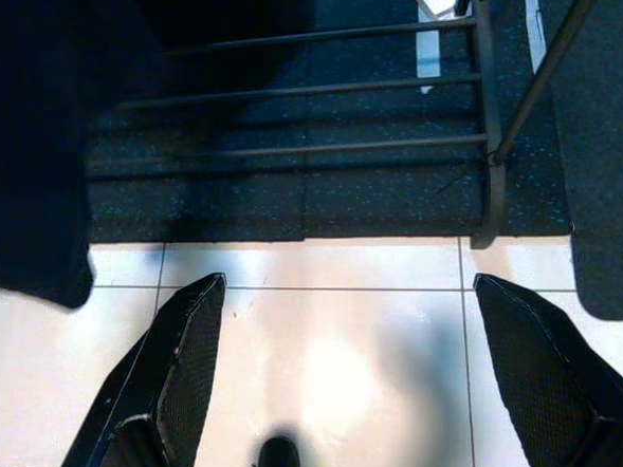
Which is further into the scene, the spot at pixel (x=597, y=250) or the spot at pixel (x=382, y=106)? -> spot at pixel (x=382, y=106)
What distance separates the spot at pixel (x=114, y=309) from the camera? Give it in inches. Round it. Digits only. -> 30
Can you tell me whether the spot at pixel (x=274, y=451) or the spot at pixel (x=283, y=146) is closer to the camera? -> spot at pixel (x=274, y=451)
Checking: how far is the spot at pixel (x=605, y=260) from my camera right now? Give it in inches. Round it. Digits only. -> 26
